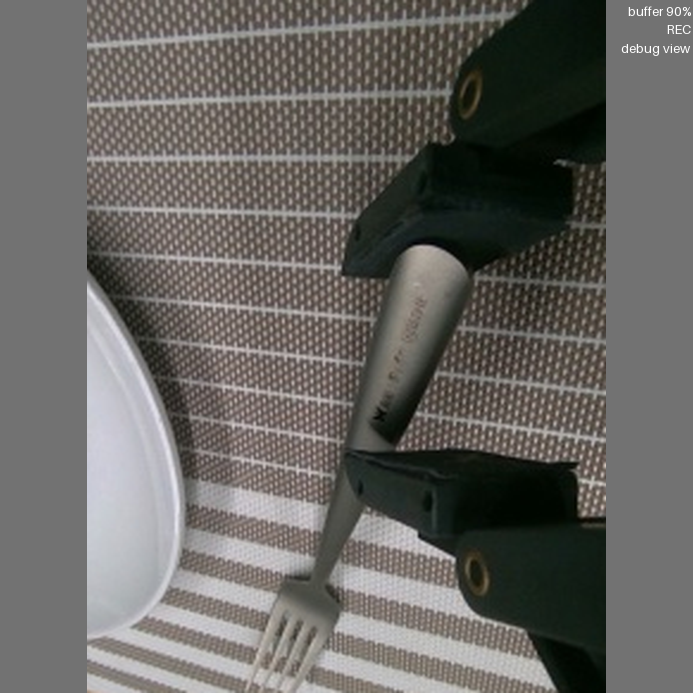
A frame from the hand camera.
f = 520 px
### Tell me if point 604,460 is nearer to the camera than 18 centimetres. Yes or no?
yes

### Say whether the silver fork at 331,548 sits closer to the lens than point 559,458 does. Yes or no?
no

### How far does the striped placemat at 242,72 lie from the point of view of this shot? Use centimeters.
The depth is 13.1 centimetres.

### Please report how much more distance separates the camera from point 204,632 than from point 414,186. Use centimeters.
Roughly 12.9 centimetres farther from the camera.

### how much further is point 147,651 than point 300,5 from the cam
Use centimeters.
Approximately 10.1 centimetres.

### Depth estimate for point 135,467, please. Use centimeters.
17.8 centimetres.

